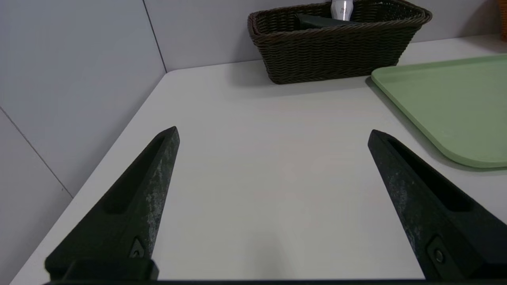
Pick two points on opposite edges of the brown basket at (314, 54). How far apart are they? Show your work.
Actual size ≈ 25.7 cm
Edges: (257, 48), (416, 31)
Apparent size = √((416 − 257)² + (48 − 31)²) = 160 px
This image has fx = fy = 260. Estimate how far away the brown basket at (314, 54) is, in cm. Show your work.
Distance = focal length × actual size ÷ apparent size = 260 × 25.7 ÷ 160 = 41.8 cm
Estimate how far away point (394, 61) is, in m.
0.459
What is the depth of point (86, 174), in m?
0.346
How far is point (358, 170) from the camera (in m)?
0.281
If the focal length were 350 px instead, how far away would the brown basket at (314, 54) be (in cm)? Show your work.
Distance = focal length × actual size ÷ apparent size = 350 × 25.7 ÷ 160 = 56.2 cm
